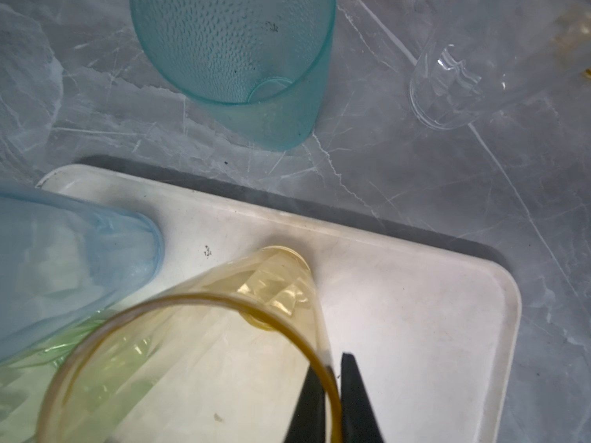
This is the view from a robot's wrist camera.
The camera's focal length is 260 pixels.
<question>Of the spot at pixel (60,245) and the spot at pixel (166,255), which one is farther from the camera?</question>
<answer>the spot at pixel (166,255)</answer>
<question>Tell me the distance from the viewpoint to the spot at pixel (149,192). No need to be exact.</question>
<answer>0.23 m</answer>
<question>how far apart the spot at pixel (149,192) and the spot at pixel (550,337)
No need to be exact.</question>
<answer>0.35 m</answer>
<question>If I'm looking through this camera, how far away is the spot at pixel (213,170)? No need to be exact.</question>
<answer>0.22 m</answer>
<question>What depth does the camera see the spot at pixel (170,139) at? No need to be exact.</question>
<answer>0.23 m</answer>
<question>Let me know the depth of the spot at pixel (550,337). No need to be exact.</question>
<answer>0.20 m</answer>
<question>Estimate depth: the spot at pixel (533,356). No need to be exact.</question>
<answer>0.20 m</answer>
